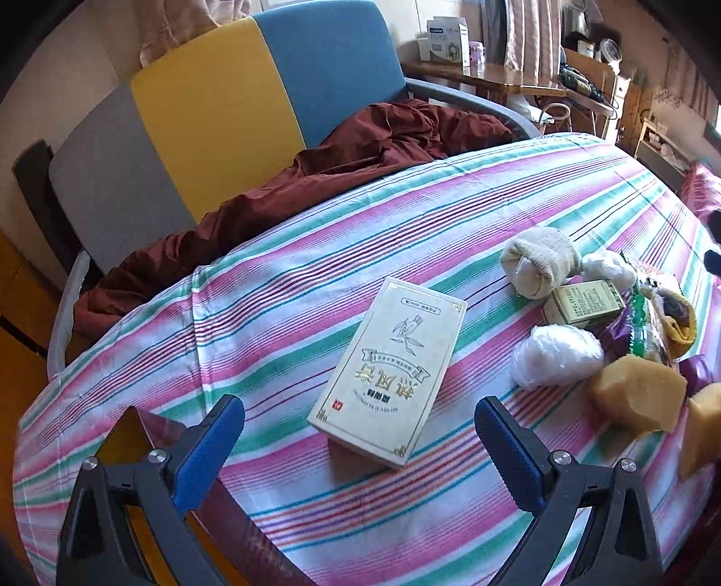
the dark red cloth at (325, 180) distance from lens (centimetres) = 30.7
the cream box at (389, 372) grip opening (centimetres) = 5.1
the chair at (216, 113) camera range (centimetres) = 50.0
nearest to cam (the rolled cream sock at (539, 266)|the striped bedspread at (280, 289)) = rolled cream sock
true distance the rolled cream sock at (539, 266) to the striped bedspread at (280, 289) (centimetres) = 21.1
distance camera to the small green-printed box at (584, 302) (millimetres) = 156
